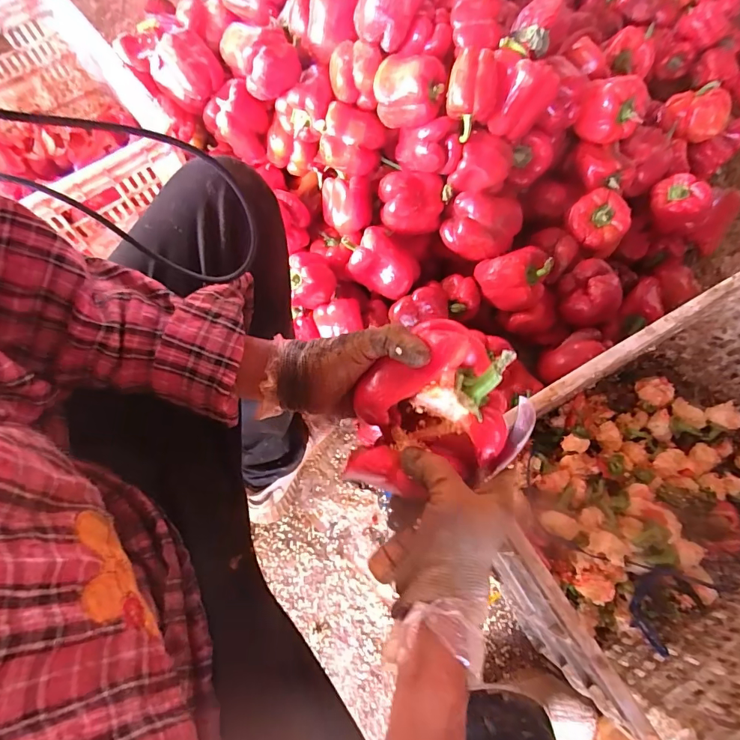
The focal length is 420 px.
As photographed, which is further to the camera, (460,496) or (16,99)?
(16,99)

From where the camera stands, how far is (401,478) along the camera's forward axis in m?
0.311

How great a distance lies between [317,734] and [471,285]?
599 mm

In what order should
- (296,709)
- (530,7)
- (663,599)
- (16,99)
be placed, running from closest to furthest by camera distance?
1. (296,709)
2. (663,599)
3. (530,7)
4. (16,99)

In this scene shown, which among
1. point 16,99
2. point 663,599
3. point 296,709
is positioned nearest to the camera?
point 296,709

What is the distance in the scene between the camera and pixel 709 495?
0.632 metres

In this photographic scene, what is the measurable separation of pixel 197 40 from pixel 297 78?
0.201 meters

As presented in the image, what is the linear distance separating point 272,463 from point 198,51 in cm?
68.0

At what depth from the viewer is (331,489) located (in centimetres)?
73.7

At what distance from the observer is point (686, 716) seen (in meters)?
0.430

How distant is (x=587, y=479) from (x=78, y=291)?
2.253 ft

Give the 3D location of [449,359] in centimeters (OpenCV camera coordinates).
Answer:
(5.8, -0.8, 30.7)

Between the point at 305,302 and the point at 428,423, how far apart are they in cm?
41.0

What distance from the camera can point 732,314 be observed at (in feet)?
2.081

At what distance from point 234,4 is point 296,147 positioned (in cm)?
26.0

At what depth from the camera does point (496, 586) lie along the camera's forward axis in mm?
667

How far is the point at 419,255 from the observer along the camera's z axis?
29.82 inches

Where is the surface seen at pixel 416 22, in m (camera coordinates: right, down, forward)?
(0.067, -0.508, 0.621)

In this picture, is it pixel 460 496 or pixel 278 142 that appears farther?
pixel 278 142

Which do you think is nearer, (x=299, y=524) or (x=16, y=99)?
(x=299, y=524)

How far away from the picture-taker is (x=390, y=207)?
0.680 meters

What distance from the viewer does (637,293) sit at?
71.8 cm

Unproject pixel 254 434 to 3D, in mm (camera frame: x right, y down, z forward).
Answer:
(-156, 87, 574)
